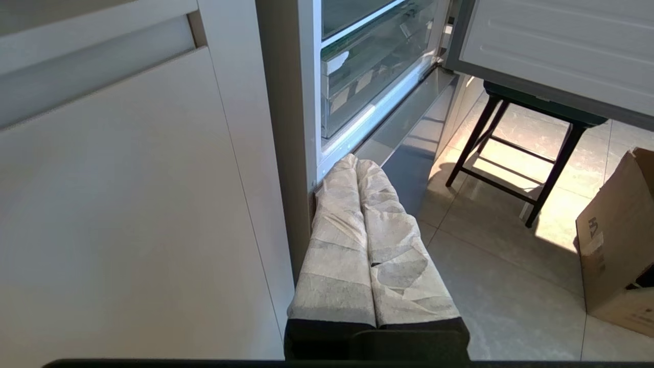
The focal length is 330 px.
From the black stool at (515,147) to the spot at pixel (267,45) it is 1.63 m.
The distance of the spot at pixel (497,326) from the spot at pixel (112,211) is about 1.28 m.
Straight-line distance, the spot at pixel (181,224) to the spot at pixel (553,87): 0.77 m.
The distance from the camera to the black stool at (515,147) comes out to 1.65 m.
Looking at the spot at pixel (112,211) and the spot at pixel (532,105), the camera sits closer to the spot at pixel (112,211).
